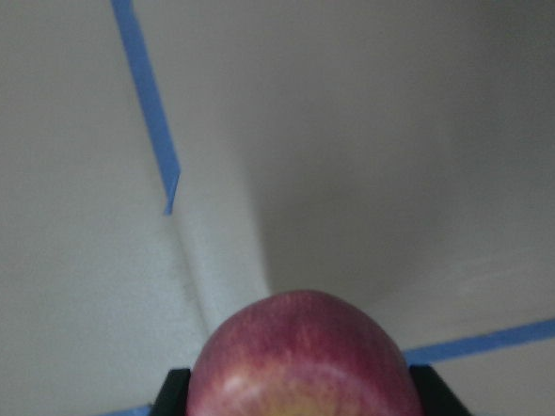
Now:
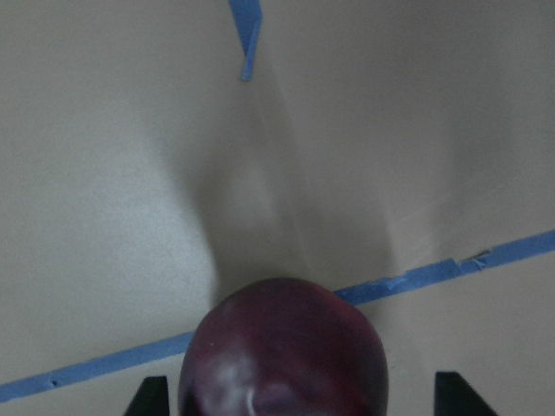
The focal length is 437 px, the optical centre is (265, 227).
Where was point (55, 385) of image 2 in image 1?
out of view
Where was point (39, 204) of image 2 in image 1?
[10, 296]
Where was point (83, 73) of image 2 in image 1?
[51, 204]
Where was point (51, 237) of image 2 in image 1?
[16, 323]
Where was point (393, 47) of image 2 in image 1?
[277, 197]
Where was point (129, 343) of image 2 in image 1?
out of view
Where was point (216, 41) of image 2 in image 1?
[147, 187]
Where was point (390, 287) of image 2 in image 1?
hidden
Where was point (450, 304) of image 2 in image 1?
hidden
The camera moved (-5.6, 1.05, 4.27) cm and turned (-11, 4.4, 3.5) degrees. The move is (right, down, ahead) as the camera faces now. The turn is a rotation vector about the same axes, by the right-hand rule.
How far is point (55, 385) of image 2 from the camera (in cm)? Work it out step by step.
Match in image 1: out of view, so can't triangulate
Depth by eye: about 20.3 cm
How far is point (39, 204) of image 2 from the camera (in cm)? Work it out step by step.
Match in image 1: (10, 296)
Lens distortion: small
Corrected for the turn = (10, 296) rotated by (11, -4.4, -3.5) degrees = (-30, 230)
Shift in x = -30 - 39 = -69 px
Pixels from centre = -30 - 265 = -295 px
Depth = (focal length * move right - pixels from centre * move ahead) / shift = (437 * (-5.6) - (-295) * 4.27) / (-69) = (-2447.2 - (-1259.65)) / (-69) = -1187.55 / (-69) = 17.2 cm
